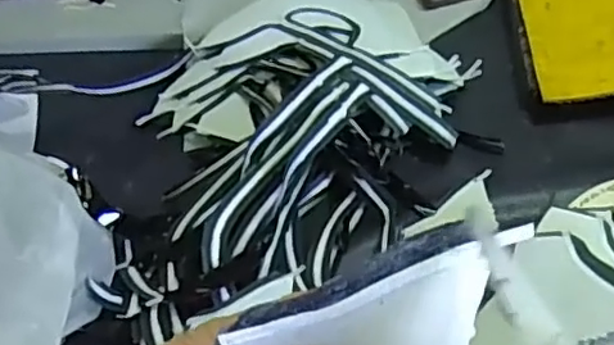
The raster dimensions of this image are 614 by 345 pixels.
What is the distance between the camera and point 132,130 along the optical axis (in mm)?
711

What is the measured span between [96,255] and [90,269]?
0.01 m

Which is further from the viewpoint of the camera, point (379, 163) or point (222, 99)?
point (222, 99)

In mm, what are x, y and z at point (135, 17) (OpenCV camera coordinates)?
(-186, -168, 818)

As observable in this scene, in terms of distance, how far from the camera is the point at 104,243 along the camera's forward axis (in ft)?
1.77

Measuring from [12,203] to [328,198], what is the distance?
245 millimetres

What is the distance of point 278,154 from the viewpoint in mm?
606

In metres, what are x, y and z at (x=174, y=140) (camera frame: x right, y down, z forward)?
(-0.124, -0.030, 0.696)

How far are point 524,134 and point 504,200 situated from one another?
0.08m

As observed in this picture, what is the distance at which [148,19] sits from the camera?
81.3 cm

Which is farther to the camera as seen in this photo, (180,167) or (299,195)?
(180,167)

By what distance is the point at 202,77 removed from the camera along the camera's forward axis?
0.73 m

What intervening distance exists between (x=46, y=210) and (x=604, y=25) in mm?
531

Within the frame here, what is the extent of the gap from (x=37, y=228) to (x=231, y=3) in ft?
1.35

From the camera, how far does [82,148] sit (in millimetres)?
688

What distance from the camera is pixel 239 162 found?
0.62 meters

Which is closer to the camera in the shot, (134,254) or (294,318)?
(294,318)

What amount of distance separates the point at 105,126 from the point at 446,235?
0.56 metres

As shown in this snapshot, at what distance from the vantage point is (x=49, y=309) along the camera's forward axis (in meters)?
0.46

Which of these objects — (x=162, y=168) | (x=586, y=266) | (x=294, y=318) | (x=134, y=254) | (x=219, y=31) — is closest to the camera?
(x=294, y=318)

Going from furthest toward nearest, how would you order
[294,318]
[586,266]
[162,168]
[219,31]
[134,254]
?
[219,31]
[162,168]
[134,254]
[586,266]
[294,318]

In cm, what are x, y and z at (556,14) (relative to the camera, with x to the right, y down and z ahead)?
(24.6, -15.5, 72.7)

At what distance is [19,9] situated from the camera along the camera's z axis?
2.778ft
